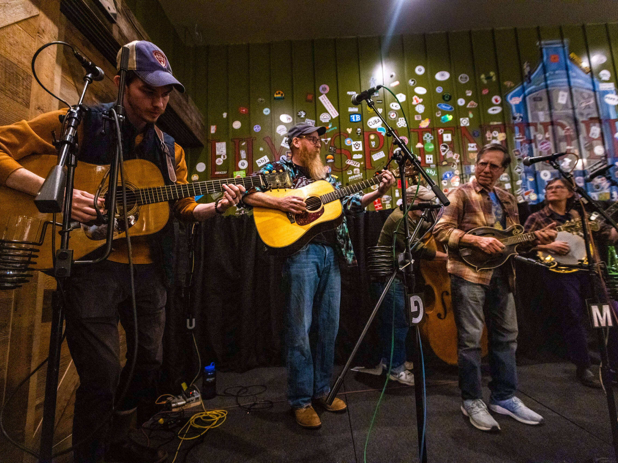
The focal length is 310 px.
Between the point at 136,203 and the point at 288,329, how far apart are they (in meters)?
1.23

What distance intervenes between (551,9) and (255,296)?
18.5ft

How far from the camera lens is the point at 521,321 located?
128 inches

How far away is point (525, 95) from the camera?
439 centimetres

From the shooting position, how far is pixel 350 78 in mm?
4588

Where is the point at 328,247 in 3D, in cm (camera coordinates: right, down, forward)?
(16, 12, 236)

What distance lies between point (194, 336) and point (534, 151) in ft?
16.3

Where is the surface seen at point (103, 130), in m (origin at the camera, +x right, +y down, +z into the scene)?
(-0.99, -0.49, 1.54)

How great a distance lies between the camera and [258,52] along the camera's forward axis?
187 inches

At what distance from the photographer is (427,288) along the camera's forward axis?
2.99 m

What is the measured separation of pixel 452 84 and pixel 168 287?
469 cm

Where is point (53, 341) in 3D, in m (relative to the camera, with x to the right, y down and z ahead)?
(-0.85, 0.37, 1.06)

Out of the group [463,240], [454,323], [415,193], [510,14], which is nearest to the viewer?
[415,193]

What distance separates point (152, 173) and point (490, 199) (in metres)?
2.38

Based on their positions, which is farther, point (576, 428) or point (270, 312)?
point (270, 312)

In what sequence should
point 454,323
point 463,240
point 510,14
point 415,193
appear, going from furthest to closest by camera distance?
point 510,14, point 454,323, point 463,240, point 415,193

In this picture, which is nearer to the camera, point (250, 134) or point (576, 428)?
point (576, 428)

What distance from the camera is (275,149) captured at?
14.6ft

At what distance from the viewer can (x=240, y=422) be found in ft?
7.16

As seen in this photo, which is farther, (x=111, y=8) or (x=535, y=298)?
(x=535, y=298)

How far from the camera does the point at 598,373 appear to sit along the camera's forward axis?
2714 mm

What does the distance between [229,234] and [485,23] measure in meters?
4.81

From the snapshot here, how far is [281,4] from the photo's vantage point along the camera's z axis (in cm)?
416
